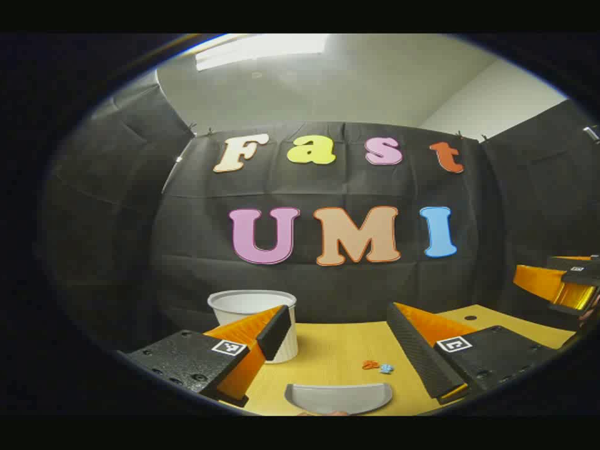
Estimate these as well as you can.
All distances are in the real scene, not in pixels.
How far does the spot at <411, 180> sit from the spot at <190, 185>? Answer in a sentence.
Taking depth into account, the spot at <190, 185> and the spot at <411, 180> are 92.1 centimetres apart.

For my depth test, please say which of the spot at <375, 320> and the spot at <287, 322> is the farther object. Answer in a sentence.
Checking the spot at <375, 320> against the spot at <287, 322>, the farther from the camera turns out to be the spot at <375, 320>.

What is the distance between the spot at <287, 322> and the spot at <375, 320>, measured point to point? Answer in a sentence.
Between the spot at <287, 322> and the spot at <375, 320>, the distance is 60.2 centimetres.

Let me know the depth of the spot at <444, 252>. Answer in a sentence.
By my estimate, the spot at <444, 252> is 56.7 centimetres from the camera.

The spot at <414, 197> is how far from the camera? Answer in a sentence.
From the lens, the spot at <414, 197> is about 61.0 centimetres away.

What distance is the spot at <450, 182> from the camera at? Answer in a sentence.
The spot at <450, 182> lies at roughly 58.5 centimetres from the camera.

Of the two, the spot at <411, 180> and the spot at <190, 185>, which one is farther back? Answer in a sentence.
Of the spot at <411, 180> and the spot at <190, 185>, the more remote from the camera is the spot at <190, 185>.

